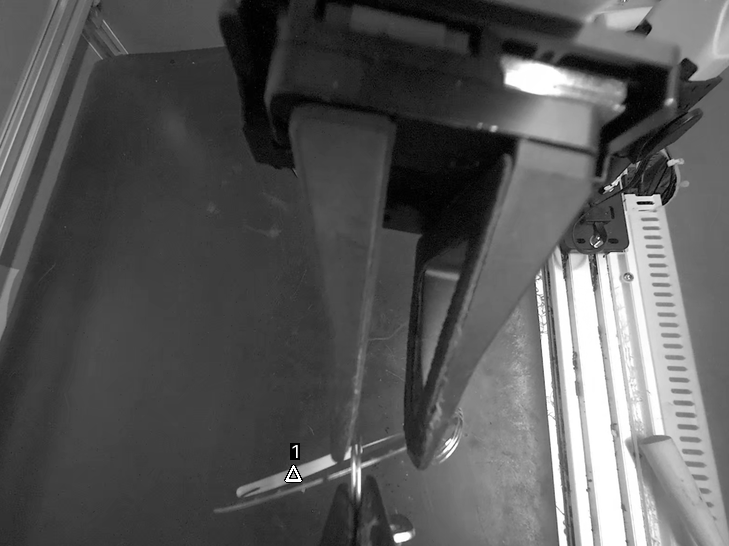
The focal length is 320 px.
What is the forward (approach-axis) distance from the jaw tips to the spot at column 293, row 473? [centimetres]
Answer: 17
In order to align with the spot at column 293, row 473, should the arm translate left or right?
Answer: left
